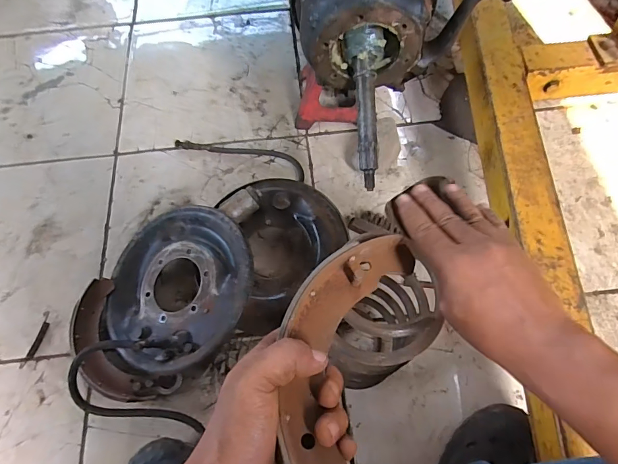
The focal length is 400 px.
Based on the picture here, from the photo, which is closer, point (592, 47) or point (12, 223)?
point (592, 47)

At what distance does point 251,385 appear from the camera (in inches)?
9.32

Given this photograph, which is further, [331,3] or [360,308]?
[360,308]

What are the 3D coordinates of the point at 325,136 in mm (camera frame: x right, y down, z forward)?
(34, -201, 842)

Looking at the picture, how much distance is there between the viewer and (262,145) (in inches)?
33.04

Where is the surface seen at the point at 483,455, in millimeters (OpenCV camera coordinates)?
(240, 306, 546)

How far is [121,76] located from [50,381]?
25.92 inches

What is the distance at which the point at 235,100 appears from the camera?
0.872 metres

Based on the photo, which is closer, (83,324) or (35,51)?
(83,324)

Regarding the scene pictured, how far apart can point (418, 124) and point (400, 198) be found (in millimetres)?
554

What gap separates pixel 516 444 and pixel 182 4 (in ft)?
3.791

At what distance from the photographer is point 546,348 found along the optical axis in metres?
0.255

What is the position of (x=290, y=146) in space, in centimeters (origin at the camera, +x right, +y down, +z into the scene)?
(-3.9, -17.9, 83.6)

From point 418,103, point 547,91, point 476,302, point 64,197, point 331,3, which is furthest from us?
point 418,103

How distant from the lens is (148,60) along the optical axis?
93.5cm

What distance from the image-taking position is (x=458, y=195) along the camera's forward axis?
0.346 metres

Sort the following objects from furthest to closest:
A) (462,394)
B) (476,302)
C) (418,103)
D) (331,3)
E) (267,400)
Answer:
(418,103), (462,394), (331,3), (476,302), (267,400)

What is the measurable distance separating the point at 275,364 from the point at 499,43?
710mm

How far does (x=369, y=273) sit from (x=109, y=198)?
651 millimetres

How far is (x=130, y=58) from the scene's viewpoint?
941 mm

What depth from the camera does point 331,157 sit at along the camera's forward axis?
820 mm

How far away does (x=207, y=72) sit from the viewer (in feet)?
2.975

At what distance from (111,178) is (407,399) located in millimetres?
695
